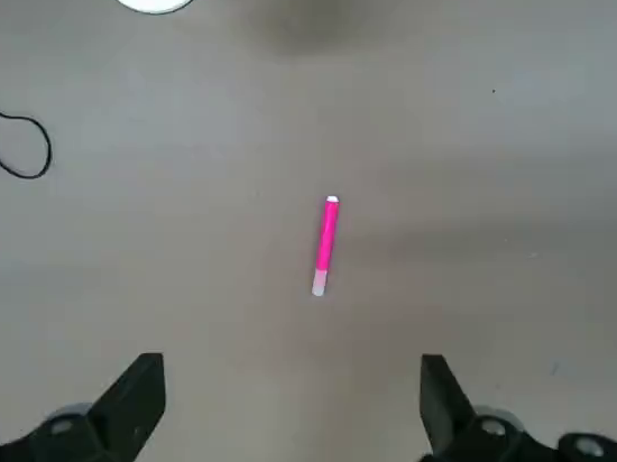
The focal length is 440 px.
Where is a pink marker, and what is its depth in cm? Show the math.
Position in the image: (332, 202)
Endpoints: (318, 294), (333, 196)
Size in pixels = sqrt((333 - 318)**2 + (294 - 196)**2) = 99 px
True size ~ 13.2 cm
Depth = focal length * true size / size in pixels = 440 * 13.2 / 99 = 58.7 cm
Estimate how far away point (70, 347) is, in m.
0.590
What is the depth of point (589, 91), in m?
0.545
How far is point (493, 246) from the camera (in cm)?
57.8
